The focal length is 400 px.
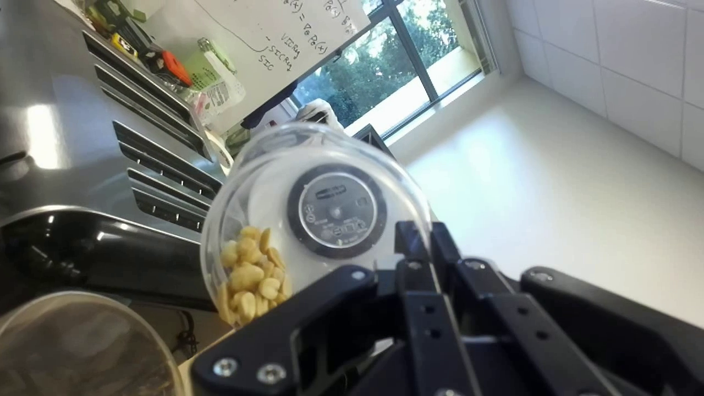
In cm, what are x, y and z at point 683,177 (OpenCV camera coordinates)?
(245.2, -16.0, 298.5)

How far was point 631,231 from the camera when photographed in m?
2.981

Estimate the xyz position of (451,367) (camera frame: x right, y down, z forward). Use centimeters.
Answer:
(1.9, 3.1, 7.5)

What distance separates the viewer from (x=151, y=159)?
0.314 metres

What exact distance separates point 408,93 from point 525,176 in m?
1.608

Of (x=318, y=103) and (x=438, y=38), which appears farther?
(x=438, y=38)

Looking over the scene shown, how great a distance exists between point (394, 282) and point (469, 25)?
4374 mm

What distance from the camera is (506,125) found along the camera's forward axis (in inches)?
159.78

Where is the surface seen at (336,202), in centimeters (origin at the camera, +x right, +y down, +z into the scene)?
(-0.7, 0.1, 18.9)

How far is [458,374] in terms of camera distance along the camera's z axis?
74 millimetres

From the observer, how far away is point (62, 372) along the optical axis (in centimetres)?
14.4

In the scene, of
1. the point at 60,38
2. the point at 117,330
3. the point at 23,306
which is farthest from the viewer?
the point at 60,38

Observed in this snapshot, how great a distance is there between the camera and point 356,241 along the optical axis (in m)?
0.186

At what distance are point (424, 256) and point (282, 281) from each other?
7.0 cm

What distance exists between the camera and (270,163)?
7.41 inches

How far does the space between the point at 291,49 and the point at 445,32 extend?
3496 millimetres

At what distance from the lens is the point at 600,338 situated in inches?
4.09

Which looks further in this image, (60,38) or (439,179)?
(439,179)

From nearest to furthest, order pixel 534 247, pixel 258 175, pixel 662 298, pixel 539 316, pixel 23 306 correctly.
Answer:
pixel 539 316, pixel 23 306, pixel 258 175, pixel 662 298, pixel 534 247

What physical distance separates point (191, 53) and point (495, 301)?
1.112 metres

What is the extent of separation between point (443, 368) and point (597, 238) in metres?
3.536

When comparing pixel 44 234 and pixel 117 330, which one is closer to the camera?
pixel 117 330

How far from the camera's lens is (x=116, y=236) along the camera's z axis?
8.96 inches
